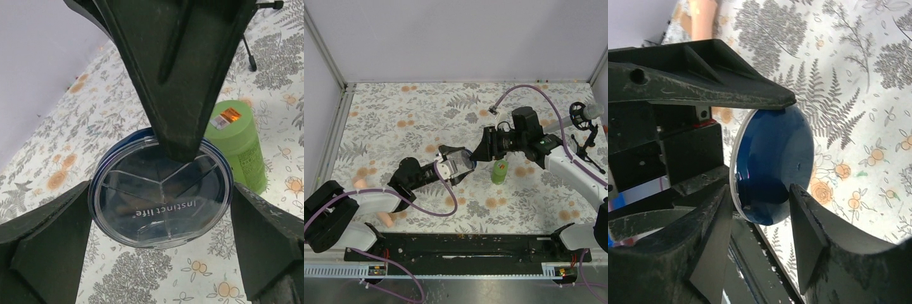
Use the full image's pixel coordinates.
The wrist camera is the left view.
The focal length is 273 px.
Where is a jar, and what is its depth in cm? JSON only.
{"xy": [160, 190], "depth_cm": 13.1}
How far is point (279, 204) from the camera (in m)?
0.289
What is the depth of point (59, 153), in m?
0.516
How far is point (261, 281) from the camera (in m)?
0.099
